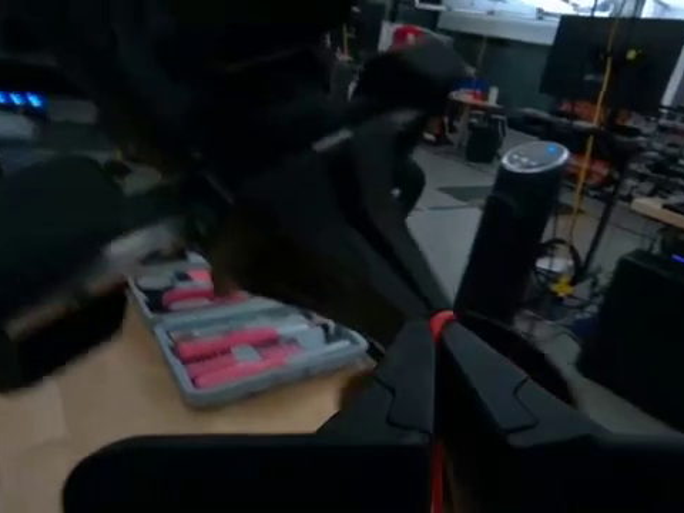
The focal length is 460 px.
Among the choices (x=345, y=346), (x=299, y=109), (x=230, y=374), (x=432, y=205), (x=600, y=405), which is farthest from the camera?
(x=432, y=205)

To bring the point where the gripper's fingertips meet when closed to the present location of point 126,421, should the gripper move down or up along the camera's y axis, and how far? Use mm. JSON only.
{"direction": "down", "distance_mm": 122}

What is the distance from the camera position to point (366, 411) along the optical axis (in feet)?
0.205

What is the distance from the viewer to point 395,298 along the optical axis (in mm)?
142

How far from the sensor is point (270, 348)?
0.508 metres

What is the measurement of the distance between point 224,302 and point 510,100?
518.9cm

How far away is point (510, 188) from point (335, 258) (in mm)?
817

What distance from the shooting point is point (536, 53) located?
4.759 m

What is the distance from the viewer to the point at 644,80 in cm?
198.7

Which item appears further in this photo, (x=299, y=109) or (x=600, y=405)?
(x=600, y=405)

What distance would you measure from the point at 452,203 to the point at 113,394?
376.7cm

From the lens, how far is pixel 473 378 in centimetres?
7.2

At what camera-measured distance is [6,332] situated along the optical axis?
0.102m

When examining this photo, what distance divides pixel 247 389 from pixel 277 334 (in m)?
0.092

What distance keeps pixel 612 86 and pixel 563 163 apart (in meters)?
1.644

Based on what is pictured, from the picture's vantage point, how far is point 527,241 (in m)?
0.903

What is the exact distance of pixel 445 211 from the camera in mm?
3756

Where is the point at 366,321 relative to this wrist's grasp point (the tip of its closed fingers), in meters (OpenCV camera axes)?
(-0.013, 0.002, 0.044)

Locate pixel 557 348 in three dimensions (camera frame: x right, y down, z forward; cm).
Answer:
(99.9, 42.6, 204.4)

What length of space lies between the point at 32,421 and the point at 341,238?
39.0 cm

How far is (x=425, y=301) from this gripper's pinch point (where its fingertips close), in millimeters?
40

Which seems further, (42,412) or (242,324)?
(242,324)

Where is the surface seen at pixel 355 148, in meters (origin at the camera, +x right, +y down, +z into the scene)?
(0.005, -0.034, 0.149)

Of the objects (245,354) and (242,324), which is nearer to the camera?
(245,354)

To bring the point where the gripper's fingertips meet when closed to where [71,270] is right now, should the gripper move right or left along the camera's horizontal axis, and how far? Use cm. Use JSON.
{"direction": "left", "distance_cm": 8.0}

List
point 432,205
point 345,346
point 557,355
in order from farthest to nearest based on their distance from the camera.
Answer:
1. point 432,205
2. point 557,355
3. point 345,346

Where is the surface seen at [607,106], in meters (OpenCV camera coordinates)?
(1.293, -0.733, 2.125)
